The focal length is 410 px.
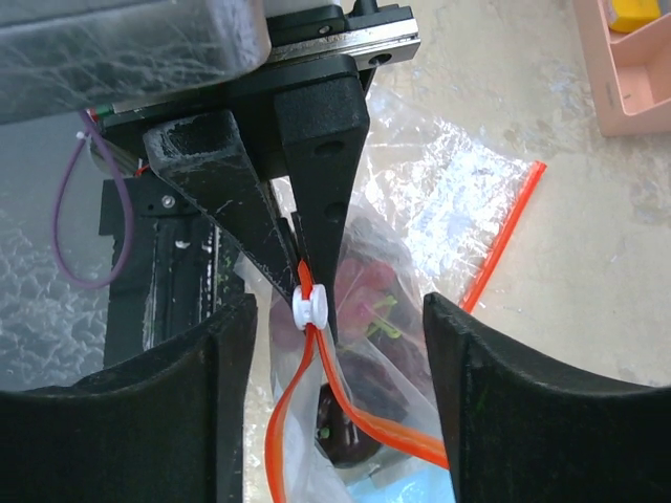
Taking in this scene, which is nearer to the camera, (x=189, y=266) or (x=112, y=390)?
(x=112, y=390)

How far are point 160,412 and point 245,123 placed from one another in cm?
7.3

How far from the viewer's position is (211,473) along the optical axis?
97mm

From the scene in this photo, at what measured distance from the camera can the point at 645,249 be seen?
407 millimetres

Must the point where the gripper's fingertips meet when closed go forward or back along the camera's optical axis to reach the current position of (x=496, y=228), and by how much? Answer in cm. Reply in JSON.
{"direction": "forward", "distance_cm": 27.2}

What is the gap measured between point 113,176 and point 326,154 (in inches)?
17.15

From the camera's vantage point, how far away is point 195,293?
43.2 centimetres

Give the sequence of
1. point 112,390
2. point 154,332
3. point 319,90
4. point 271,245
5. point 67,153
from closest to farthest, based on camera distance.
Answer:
point 112,390, point 319,90, point 271,245, point 154,332, point 67,153

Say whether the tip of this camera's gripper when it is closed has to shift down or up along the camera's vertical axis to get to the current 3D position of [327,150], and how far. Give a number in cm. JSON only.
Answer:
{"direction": "up", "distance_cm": 4.3}

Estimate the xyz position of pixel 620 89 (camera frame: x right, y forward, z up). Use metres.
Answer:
(0.276, 0.403, 0.166)

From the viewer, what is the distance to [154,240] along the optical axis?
0.443 metres

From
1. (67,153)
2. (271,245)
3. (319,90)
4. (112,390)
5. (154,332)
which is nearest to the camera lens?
(112,390)

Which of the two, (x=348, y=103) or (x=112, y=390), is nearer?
(x=112, y=390)

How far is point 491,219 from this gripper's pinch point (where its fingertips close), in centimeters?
32.0

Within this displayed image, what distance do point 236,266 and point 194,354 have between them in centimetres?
35.6

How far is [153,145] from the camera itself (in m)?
0.092

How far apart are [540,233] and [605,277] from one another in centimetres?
7.5

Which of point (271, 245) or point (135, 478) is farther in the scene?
point (271, 245)

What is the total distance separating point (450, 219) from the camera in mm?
427

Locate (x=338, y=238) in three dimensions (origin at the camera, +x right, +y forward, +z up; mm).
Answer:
(-1, 142, 6)

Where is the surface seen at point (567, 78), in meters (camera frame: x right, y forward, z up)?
(0.252, 0.454, 0.200)

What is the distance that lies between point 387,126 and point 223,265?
0.235m

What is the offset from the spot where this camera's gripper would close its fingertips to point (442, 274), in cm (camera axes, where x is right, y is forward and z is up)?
(10.3, 26.6, -0.1)

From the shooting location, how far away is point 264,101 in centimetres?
9.8

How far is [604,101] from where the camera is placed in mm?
426

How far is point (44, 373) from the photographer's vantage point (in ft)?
1.376

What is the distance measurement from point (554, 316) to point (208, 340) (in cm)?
38.7
